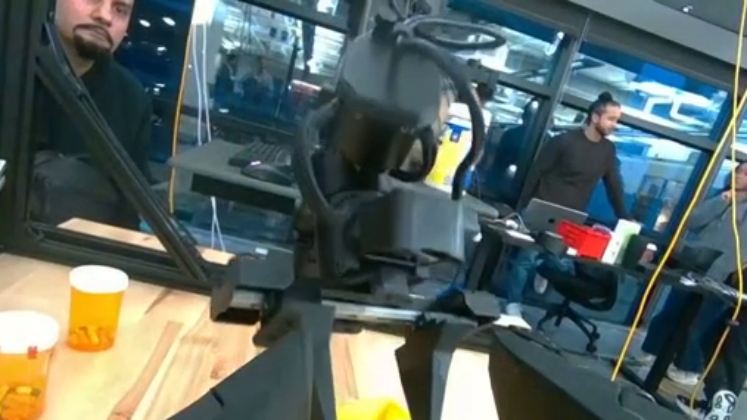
Tell me the horizontal and vertical moves to align the end effector with the yellow basket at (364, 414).
0.9 cm left, 17.2 cm down

How far does the TCP still need to travel forward to reach the level of the orange pill bottle at (15, 333)?
17.2 cm

How much more forward travel do the fingers need to be level with the yellow basket?
19.6 cm

Compared with the jaws, is the orange pill bottle at (15, 333) on the left or the right?
left

